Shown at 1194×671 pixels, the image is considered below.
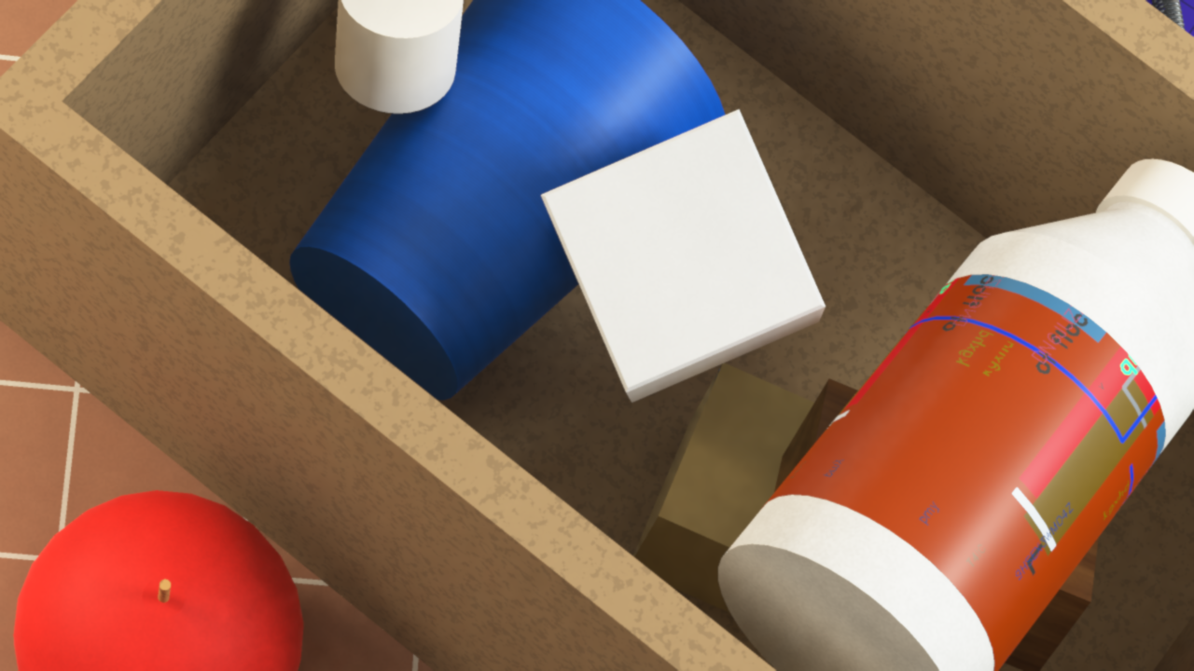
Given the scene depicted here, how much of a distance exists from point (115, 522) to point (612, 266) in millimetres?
129

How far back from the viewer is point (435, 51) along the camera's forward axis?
2.458ft

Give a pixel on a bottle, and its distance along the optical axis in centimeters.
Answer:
(982,447), 68.5 centimeters

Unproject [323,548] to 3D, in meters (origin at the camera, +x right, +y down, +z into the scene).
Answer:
(-0.066, 0.051, 0.768)

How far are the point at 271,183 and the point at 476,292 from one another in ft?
0.297

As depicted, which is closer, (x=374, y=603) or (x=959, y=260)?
(x=374, y=603)

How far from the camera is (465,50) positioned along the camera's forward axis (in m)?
0.777

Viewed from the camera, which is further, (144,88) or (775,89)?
(775,89)

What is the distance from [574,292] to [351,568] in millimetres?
104

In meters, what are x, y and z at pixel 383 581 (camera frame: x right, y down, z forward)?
(-0.050, 0.058, 0.756)

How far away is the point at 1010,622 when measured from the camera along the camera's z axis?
2.247ft

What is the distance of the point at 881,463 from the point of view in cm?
68.3

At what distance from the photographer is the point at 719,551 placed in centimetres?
76.5

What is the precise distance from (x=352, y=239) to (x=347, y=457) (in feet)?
0.230

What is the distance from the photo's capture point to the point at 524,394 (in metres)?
0.812

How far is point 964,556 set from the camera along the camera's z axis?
2.214 ft

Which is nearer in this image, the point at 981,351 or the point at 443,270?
the point at 981,351

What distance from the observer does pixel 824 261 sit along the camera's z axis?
83.8 cm

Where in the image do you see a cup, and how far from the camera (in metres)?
(476,176), 0.757 metres
